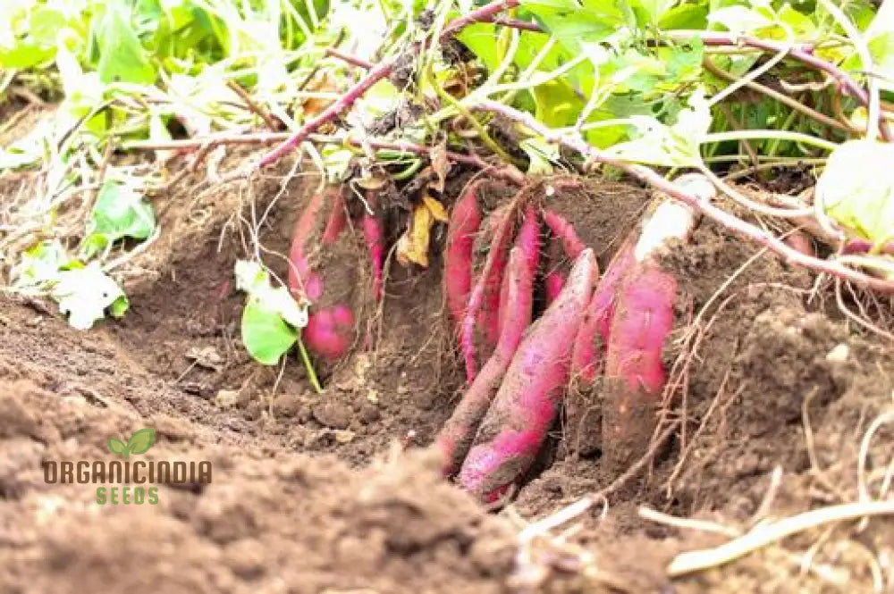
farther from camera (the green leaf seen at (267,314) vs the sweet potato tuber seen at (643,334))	the green leaf
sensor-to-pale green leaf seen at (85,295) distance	1.37 m
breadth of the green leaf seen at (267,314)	0.05 m
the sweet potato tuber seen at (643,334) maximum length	0.19 m
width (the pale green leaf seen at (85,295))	0.05 m
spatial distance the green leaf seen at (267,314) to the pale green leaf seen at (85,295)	0.16 m
